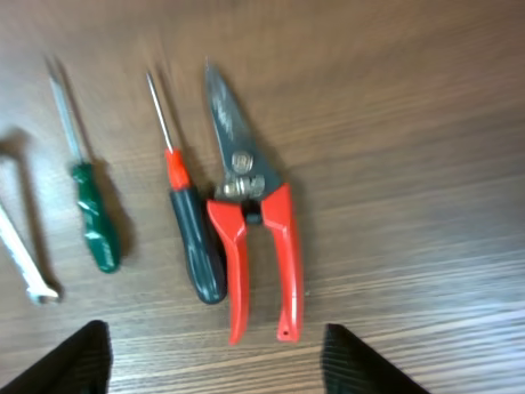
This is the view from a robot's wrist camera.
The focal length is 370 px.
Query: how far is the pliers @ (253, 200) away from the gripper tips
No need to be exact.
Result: 0.13 m from the fingertips.
